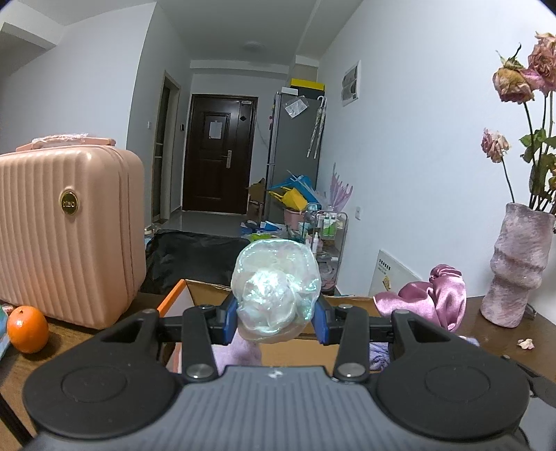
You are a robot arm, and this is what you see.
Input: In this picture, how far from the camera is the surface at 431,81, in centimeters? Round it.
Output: Approximately 89 centimeters
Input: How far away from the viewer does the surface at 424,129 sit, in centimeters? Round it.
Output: Approximately 99 centimeters
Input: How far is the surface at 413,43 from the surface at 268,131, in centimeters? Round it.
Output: Approximately 360 centimeters
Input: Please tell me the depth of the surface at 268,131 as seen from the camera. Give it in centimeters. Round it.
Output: Approximately 437 centimeters
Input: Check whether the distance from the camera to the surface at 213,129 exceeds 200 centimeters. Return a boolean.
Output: True
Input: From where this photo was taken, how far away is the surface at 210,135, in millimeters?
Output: Approximately 4279 millimeters
